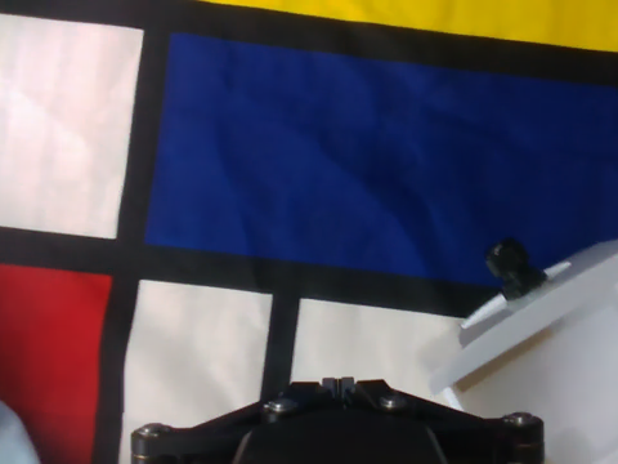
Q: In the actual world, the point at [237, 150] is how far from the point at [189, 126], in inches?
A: 1.5 inches
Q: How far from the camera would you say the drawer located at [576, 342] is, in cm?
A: 41.3 centimetres
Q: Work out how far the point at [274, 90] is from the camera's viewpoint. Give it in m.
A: 0.436 metres
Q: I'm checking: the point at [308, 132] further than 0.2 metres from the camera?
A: yes
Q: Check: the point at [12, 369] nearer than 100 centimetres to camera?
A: yes
